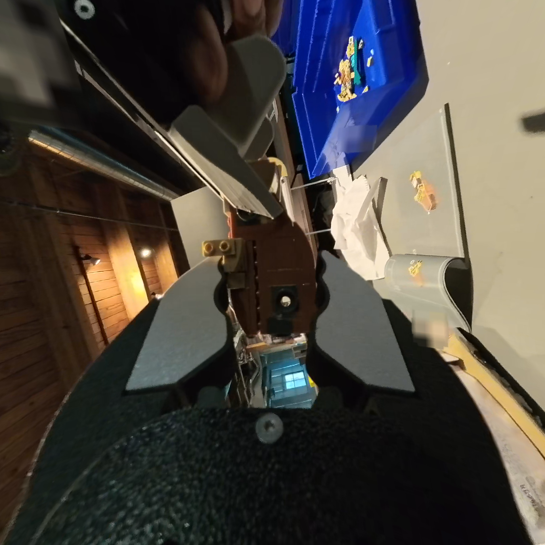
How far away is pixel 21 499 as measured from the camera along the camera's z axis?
1855 millimetres

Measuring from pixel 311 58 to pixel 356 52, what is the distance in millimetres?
101

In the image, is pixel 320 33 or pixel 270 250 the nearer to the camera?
pixel 270 250

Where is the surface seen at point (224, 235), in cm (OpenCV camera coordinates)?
(-16.2, -12.5, 77.9)

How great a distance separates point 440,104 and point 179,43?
0.326 meters

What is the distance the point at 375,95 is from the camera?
30.5cm

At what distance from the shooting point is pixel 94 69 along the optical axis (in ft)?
0.329

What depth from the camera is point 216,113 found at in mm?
94

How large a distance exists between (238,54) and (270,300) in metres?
0.107

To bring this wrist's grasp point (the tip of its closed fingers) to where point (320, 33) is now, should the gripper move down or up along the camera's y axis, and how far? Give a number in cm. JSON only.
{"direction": "up", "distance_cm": 42.2}

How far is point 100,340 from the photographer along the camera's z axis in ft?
9.816

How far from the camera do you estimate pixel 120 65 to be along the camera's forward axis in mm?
77

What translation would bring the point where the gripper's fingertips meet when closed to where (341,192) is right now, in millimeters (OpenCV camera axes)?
(195, -217, 506)

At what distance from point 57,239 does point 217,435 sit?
3.179m

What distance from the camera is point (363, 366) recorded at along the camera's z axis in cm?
6.6

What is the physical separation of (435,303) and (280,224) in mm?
315

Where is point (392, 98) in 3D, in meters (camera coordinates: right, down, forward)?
(0.172, -0.249, 0.326)

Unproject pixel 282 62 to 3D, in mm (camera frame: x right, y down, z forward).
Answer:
(4, -90, 98)

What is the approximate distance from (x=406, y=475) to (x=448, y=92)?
0.370 m

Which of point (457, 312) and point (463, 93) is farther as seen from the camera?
point (457, 312)

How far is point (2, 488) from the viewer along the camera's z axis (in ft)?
5.791

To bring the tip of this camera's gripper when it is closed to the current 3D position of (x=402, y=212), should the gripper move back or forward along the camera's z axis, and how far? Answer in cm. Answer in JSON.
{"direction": "forward", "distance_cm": 25.0}

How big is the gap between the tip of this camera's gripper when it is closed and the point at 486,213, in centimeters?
26.1

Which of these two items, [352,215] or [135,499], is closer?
[135,499]

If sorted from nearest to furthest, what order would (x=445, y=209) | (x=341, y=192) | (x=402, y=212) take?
(x=445, y=209), (x=402, y=212), (x=341, y=192)

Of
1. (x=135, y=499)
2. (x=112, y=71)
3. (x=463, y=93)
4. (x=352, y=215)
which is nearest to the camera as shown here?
(x=135, y=499)

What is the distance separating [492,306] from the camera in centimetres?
26.5
